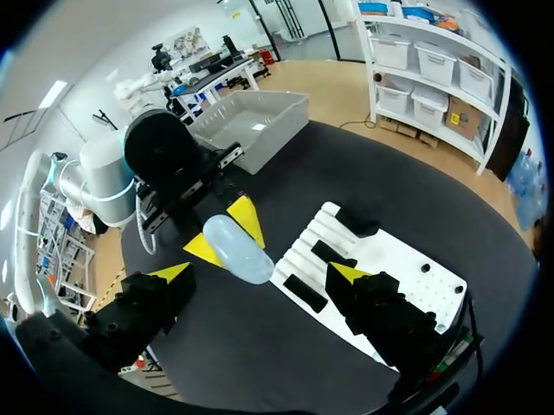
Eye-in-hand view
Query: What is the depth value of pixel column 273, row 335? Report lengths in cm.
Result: That's 21.1 centimeters.
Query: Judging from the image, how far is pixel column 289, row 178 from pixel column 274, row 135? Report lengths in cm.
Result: Close to 10.3 centimeters.
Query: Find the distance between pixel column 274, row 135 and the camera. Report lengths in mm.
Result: Roughly 377 millimeters from the viewpoint.
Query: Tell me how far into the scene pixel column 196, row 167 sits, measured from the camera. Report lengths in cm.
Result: Maybe 17.6 centimeters.
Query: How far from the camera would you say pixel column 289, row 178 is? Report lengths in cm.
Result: Close to 35.9 centimeters.
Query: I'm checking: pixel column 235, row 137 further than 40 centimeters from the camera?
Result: Yes.
